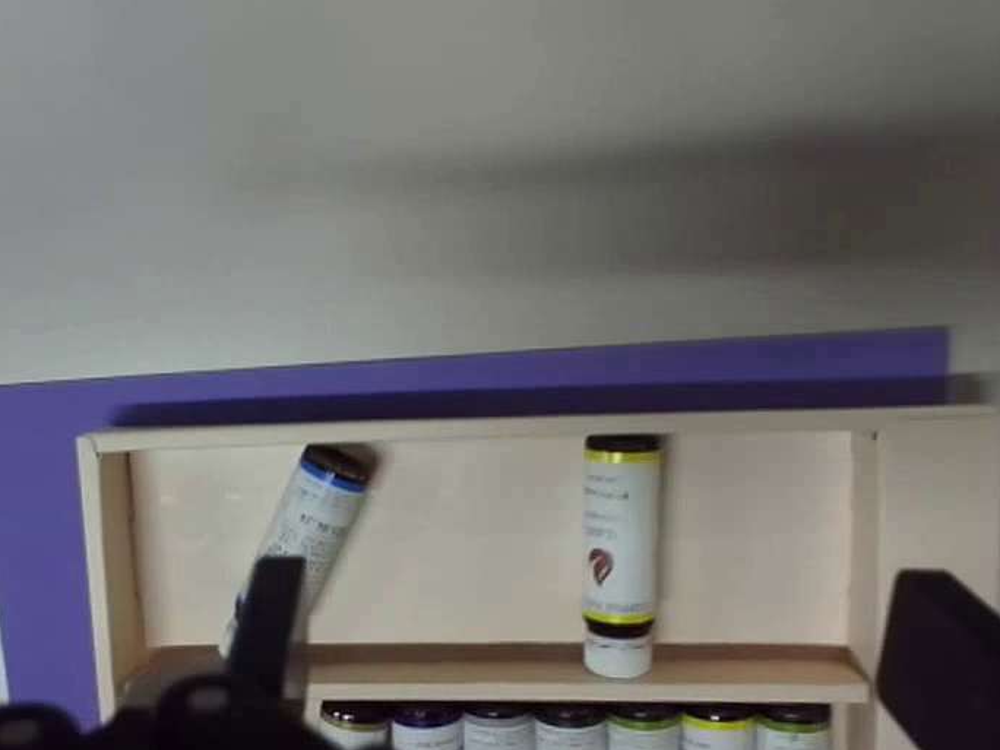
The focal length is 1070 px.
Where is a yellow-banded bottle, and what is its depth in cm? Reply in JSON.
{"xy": [623, 532], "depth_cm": 33.7}
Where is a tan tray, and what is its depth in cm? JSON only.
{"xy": [933, 532], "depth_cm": 32.6}
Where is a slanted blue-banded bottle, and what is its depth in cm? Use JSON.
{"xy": [316, 516], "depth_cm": 34.4}
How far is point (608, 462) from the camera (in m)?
0.33
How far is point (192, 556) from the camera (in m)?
0.37
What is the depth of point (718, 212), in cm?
34.5
